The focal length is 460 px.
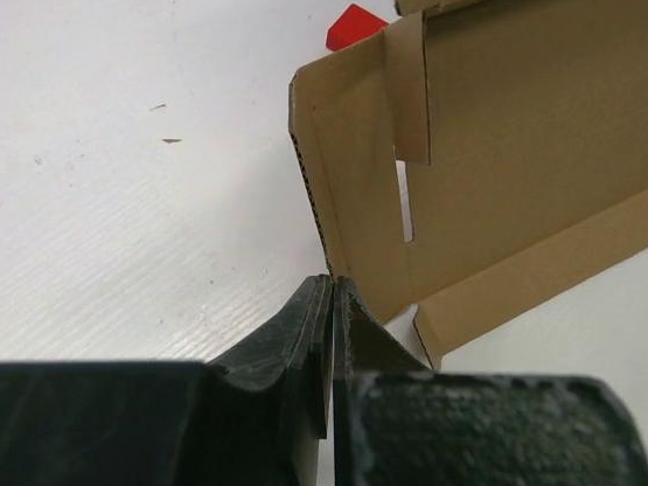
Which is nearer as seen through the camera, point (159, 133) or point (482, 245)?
point (482, 245)

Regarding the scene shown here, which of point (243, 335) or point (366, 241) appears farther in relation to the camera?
point (243, 335)

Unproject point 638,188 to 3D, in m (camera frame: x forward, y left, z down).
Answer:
(0.246, -0.177, -0.031)

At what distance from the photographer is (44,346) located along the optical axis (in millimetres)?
205

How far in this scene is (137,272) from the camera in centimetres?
21.9

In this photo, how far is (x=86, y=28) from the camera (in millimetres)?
261

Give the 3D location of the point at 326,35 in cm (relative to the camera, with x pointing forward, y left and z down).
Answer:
(27.6, -0.2, -12.7)

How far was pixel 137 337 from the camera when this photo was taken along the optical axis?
0.210m

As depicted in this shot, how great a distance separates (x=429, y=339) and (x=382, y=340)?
0.136m

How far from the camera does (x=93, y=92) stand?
248mm

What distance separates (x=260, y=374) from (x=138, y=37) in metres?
0.254

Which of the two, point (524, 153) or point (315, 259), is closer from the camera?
point (524, 153)

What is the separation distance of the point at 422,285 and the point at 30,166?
20.1cm

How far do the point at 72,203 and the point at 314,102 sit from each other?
6.21 inches

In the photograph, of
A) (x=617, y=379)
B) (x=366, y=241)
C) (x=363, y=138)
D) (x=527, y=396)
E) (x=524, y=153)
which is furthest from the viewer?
(x=617, y=379)

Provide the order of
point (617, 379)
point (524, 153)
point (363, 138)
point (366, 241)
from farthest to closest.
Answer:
point (617, 379) > point (524, 153) > point (366, 241) > point (363, 138)

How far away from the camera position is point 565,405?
0.031m

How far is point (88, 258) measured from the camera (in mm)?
219

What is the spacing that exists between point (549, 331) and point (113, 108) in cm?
25.7

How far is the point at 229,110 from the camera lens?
0.253 meters

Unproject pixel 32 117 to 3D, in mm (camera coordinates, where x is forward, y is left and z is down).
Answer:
(240, 150, -65)

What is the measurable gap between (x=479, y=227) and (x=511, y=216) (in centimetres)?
2.0

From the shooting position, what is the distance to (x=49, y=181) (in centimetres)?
23.0
